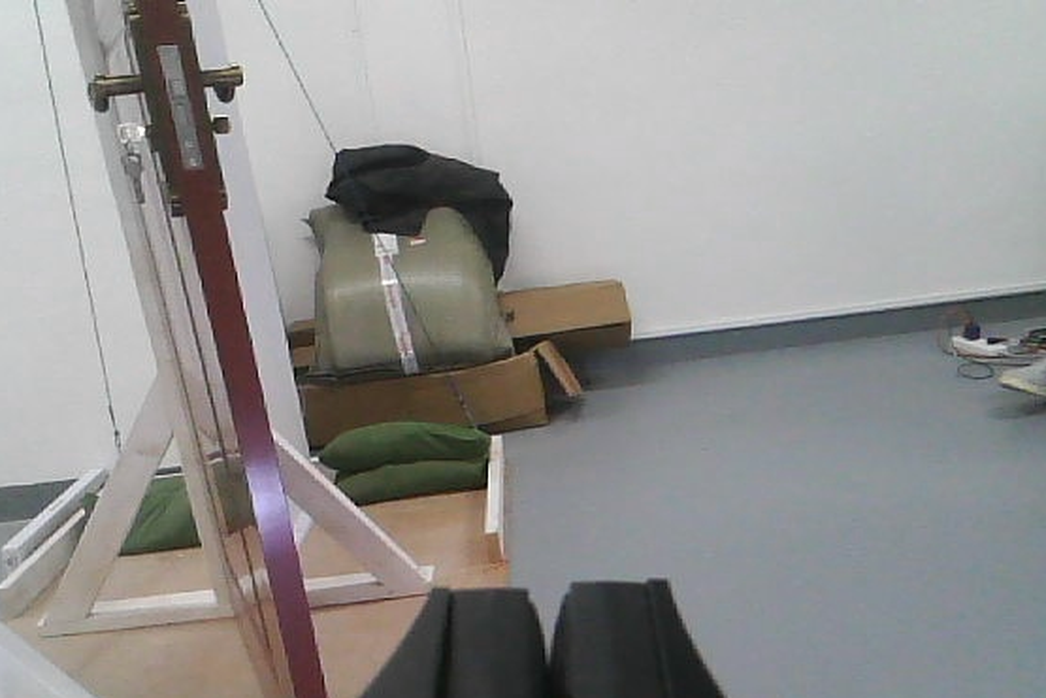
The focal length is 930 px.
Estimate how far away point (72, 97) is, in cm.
242.6
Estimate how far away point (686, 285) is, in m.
3.570
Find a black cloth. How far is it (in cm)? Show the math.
Pixel: (387, 183)
Edge pixels: (334, 164), (508, 231)
Size in the image = sqrt((508 - 334)**2 + (231 - 164)**2) = 186 px
Physical size ~ 62.7 cm
Depth = focal length * physical size / size in the image = 930 * 62.7 / 186 = 313.5 cm
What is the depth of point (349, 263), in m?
3.021
